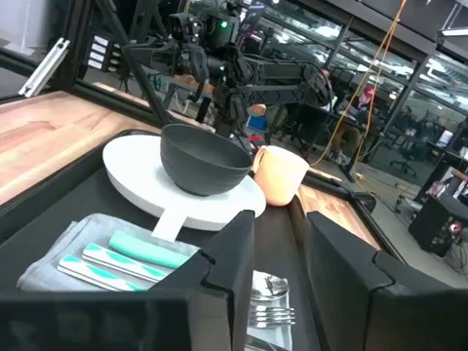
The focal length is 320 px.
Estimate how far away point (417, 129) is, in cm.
422.6
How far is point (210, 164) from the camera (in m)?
0.43
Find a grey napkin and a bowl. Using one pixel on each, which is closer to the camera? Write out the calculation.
Grey napkin: pixel (41, 278), depth ≈ 25.0 cm
Bowl: pixel (189, 156), depth ≈ 43.1 cm
Depths: 25.0 < 43.1
Answer: grey napkin
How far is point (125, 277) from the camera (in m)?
0.29
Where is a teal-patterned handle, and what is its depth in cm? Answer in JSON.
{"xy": [96, 253], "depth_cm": 29.5}
